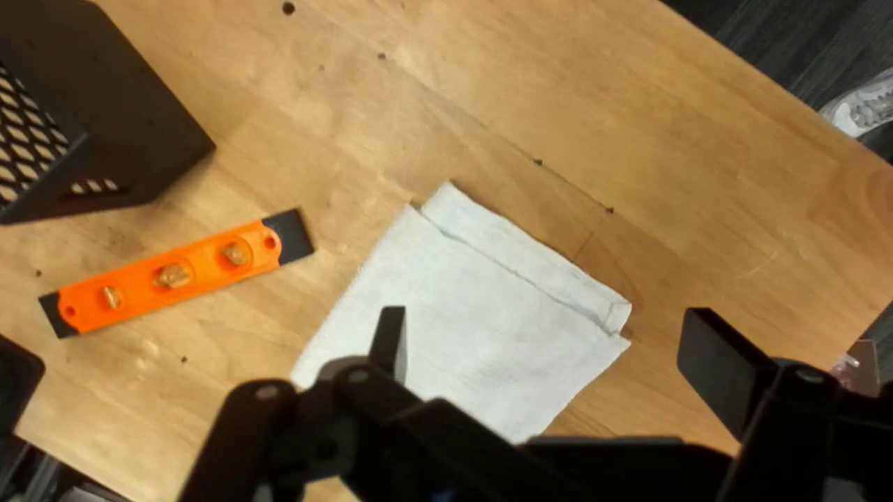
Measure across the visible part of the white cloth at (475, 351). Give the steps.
True size ≈ 20.3 cm
Edge pixels: (359, 273), (562, 409)
Size in the image = sqrt((562 - 359)^2 + (409 - 273)^2) = 244 px
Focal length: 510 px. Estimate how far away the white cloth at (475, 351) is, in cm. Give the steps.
Distance from the camera = focal length * true size / size in the image = 510 * 20.3 / 244 = 42.4 cm
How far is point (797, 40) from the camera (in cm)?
115.7
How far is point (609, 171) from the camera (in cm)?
39.6
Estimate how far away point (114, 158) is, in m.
0.301
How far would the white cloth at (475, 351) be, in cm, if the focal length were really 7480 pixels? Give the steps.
Distance from the camera = focal length * true size / size in the image = 7480 * 20.3 / 244 = 622.3 cm
